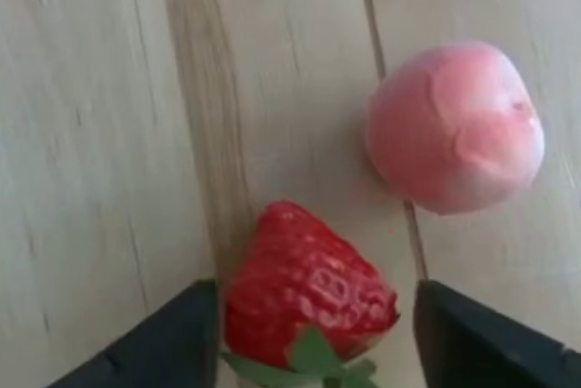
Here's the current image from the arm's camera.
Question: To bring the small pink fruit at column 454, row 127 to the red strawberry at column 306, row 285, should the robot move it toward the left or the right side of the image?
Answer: Left.

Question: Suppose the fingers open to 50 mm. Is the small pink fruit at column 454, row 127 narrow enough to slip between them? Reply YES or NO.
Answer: YES.

